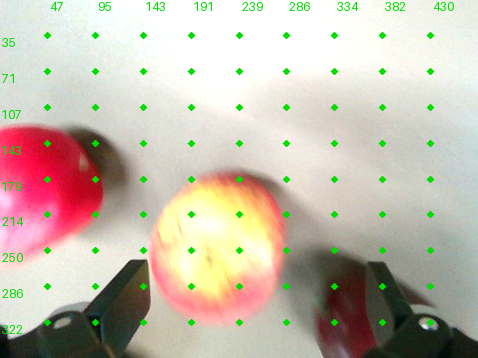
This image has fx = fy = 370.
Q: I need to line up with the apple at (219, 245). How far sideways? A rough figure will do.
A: left: 2 centimeters
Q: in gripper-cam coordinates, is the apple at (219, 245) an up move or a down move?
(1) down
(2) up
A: 2
